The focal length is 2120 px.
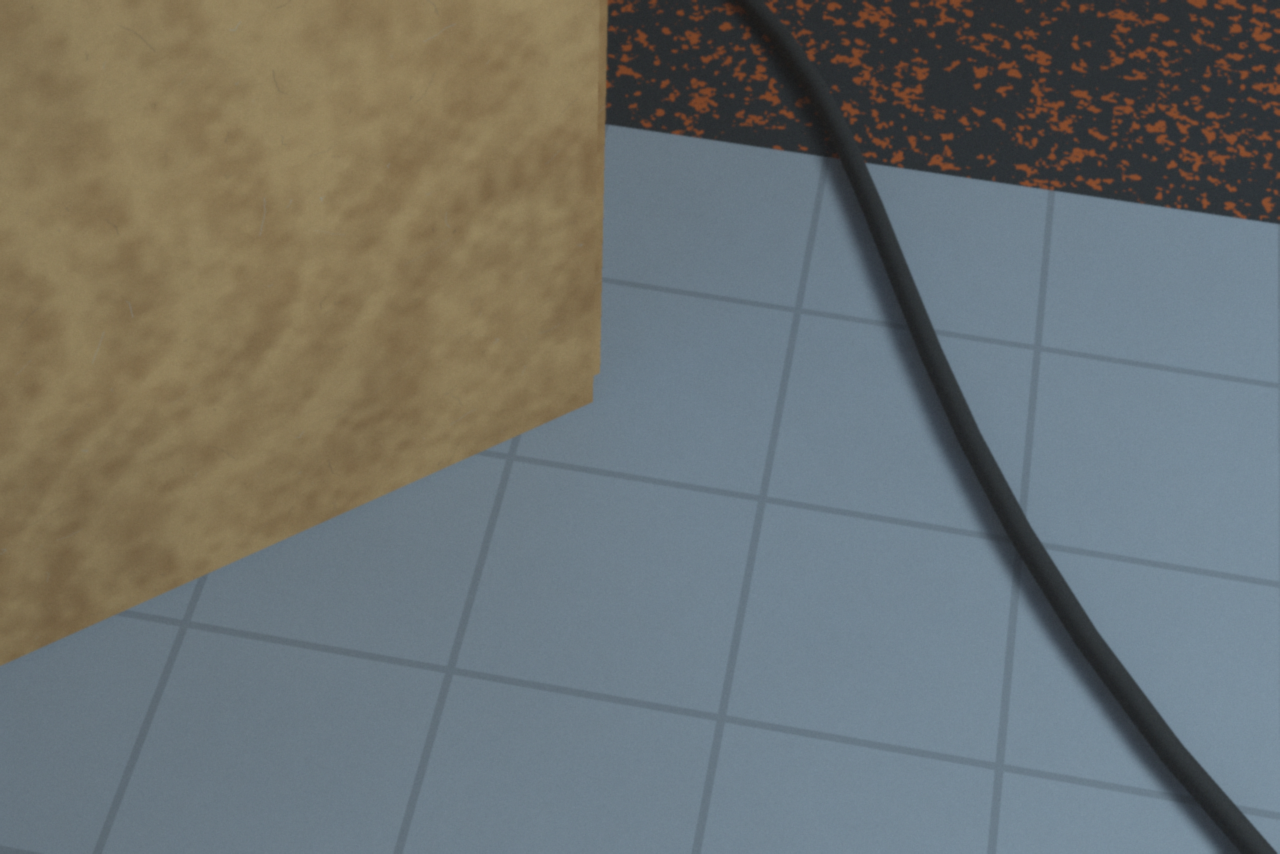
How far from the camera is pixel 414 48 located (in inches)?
8.92

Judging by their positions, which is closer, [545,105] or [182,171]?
[182,171]

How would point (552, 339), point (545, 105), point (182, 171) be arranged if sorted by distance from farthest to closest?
point (552, 339), point (545, 105), point (182, 171)

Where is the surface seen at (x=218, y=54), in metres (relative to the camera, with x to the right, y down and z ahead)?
(-0.042, -0.037, 0.213)

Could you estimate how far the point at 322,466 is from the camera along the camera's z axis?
0.27 metres

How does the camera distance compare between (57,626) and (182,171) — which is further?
(57,626)

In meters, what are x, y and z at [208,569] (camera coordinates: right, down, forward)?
(-0.056, 0.018, 0.272)

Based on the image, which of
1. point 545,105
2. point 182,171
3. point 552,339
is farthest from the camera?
point 552,339

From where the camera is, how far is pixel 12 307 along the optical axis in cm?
22.2

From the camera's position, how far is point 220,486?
10.30 inches

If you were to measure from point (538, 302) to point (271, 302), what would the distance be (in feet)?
0.13

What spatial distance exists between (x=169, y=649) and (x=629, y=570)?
2.33 inches

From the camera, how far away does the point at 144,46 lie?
0.679 feet

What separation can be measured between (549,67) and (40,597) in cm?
9.0

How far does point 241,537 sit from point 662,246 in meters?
0.08

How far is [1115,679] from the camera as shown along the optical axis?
0.863 ft

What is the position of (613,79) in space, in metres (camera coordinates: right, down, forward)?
(-0.004, -0.055, 0.333)

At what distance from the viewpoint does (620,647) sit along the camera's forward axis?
268 millimetres

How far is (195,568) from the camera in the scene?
0.888 ft

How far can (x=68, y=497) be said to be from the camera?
248mm

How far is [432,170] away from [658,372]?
6.4 cm
